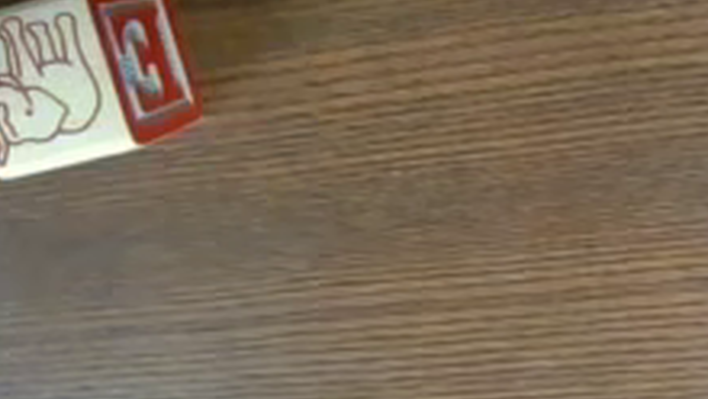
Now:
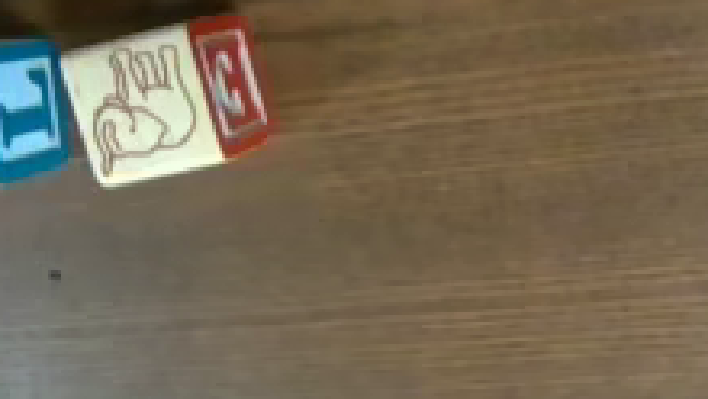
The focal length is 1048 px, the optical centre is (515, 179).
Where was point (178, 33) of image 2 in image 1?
[76, 0]
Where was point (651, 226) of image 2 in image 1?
[635, 215]
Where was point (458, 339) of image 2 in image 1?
[418, 345]
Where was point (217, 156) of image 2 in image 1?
[127, 141]
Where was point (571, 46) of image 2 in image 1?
[538, 8]
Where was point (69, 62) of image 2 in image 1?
out of view
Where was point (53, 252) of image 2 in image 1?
out of view
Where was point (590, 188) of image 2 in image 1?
[564, 172]
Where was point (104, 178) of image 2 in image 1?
out of view
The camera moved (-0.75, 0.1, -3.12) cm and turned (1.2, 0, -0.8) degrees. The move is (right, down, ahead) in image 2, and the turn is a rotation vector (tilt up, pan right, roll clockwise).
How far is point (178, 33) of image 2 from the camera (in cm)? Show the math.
In image 1: (76, 0)
Lens distortion: small
With the camera's turn undone = (76, 0) rotated by (-1.2, 0, 0.8) degrees = (80, 16)
Parallax in x = 80 - 178 = -98 px
Pixels from centre = 80 - 515 = -435 px
Depth = (focal length × move right - pixels from centre × move ahead) / parallax = (1048 × (-0.75) - (-435) × (-3.12)) / (-98) = (-786 - 1357.2) / (-98) = -2143.2 / (-98) = 21.9 cm
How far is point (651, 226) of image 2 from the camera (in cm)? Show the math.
In image 1: (635, 215)
Lens distortion: small
With the camera's turn undone = (635, 215) rotated by (-1.2, 0, 0.8) degrees = (634, 239)
Parallax in x = 634 - 651 = -17 px
Pixels from centre = 634 - 515 = 119 px
Depth = (focal length × move right - pixels from centre × move ahead) / parallax = (1048 × (-0.75) - 119 × (-3.12)) / (-17) = (-786 - (-371.28)) / (-17) = -414.72 / (-17) = 24.4 cm
